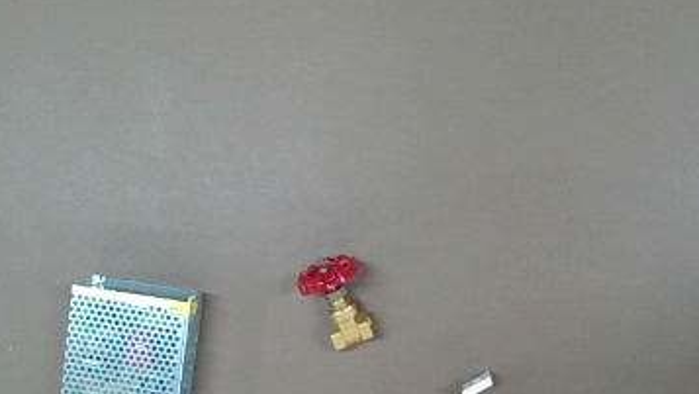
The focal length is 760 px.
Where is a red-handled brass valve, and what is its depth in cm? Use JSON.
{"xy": [327, 279], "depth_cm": 60.2}
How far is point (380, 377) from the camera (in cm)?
64.9
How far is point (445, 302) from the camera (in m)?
0.640
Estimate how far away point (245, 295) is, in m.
0.648
